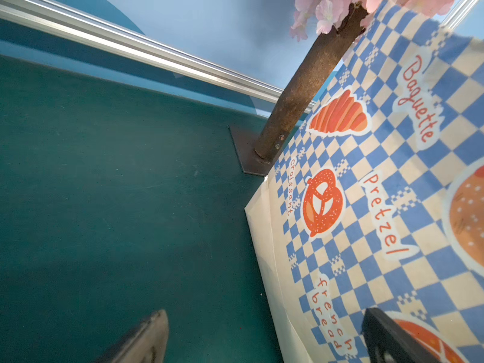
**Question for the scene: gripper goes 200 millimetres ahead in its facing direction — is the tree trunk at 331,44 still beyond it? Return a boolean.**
True

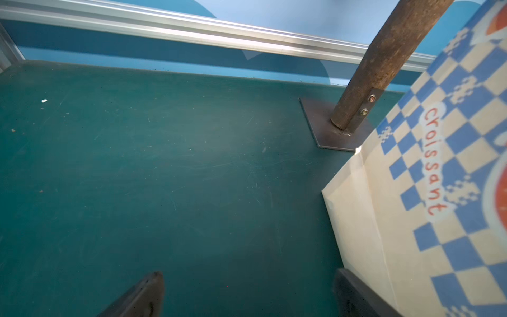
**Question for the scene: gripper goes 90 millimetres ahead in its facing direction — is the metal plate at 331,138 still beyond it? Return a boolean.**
True

